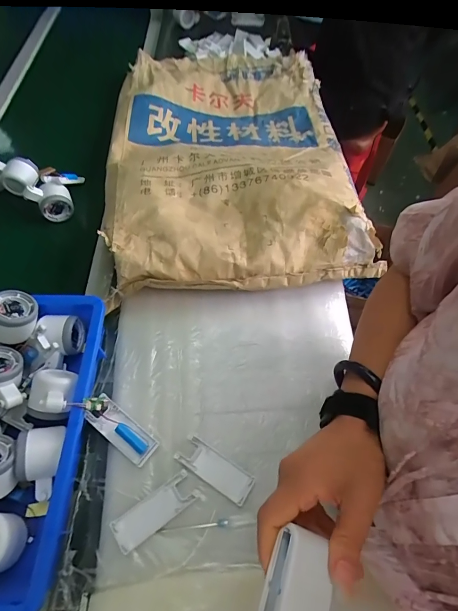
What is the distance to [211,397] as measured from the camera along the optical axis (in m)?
0.53

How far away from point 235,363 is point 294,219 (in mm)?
250

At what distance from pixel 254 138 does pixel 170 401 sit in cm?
60.8

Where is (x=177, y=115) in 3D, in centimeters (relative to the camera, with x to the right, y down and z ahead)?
(-11.8, -43.9, 82.4)

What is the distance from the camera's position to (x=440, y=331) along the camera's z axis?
0.770 feet

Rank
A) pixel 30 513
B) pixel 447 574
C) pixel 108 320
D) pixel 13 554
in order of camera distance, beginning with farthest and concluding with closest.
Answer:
pixel 108 320 → pixel 30 513 → pixel 13 554 → pixel 447 574

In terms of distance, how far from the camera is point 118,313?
57.9 centimetres

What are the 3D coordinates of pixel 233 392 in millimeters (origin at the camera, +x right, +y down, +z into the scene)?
(6, 129, 531)

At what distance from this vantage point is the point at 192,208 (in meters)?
0.61

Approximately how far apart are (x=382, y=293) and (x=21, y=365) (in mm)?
460

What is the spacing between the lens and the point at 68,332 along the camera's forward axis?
51.1 centimetres

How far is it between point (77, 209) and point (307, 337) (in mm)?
507

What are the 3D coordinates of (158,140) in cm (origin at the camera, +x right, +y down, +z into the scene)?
(-15.3, -35.6, 77.1)

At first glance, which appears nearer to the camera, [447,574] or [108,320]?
[447,574]

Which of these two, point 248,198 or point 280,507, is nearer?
point 280,507

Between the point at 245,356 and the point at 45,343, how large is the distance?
0.29 m

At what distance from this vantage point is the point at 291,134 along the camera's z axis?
83.2cm

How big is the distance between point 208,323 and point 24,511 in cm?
33.7

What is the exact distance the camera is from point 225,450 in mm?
484

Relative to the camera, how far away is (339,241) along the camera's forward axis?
0.57 meters

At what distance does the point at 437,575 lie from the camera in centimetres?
24.1

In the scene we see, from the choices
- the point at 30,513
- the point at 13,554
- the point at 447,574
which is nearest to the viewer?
the point at 447,574

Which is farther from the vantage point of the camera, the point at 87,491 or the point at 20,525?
the point at 87,491
